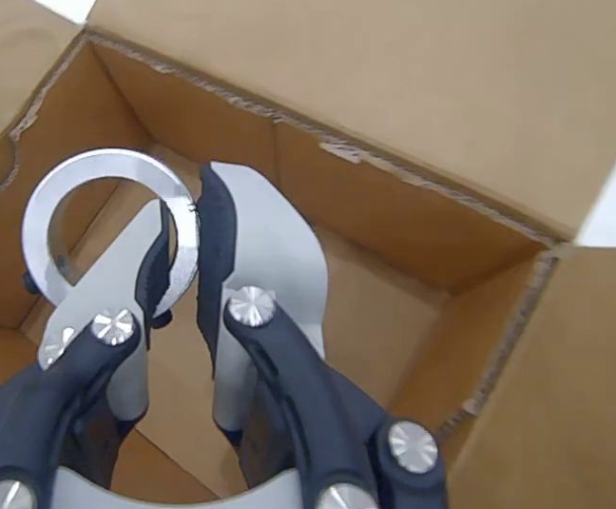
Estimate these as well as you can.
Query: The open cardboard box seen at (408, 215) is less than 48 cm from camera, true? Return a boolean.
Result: True
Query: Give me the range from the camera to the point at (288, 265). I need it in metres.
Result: Maybe 0.106 m.
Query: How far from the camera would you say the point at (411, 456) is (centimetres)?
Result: That's 7.6 cm.
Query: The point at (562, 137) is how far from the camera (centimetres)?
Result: The point at (562, 137) sits about 22.8 cm away.
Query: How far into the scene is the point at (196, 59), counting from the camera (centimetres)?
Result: 24.7 cm or so.
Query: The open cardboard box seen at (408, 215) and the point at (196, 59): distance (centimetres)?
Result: 15.5 cm
